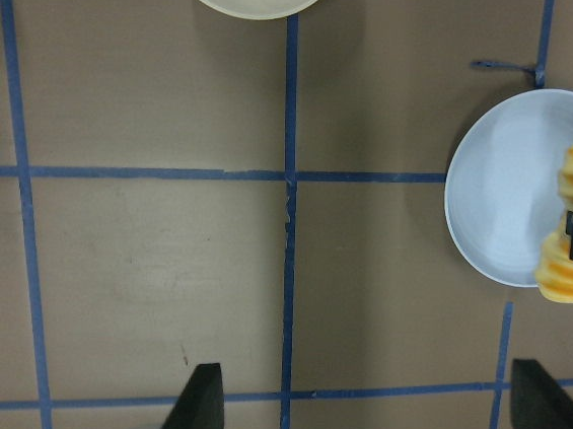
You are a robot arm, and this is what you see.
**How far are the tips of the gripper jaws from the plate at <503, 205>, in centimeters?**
36.9

